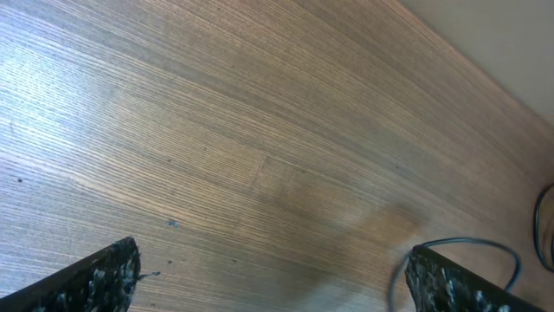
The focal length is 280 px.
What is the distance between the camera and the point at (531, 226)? 20.2 in
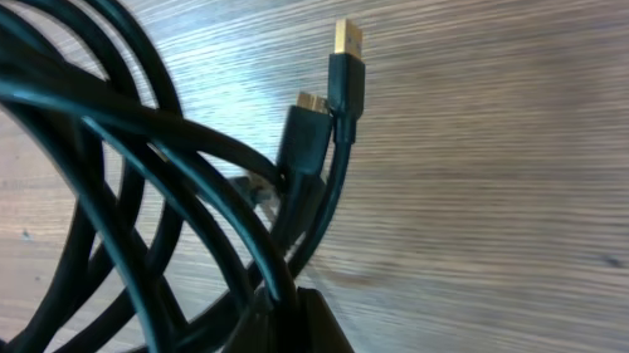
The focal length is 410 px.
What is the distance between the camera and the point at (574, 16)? 6.7 in
